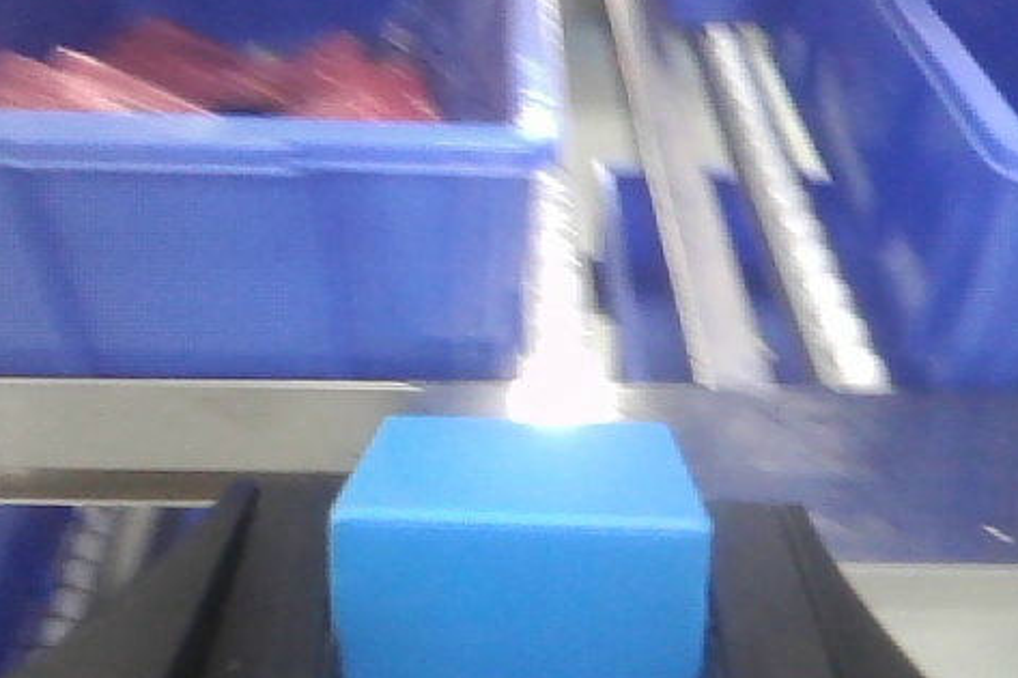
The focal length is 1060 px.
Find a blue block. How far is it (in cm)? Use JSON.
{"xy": [519, 580], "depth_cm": 9.8}
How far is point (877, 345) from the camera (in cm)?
62.1
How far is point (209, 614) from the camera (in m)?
0.10
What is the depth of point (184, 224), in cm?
48.3
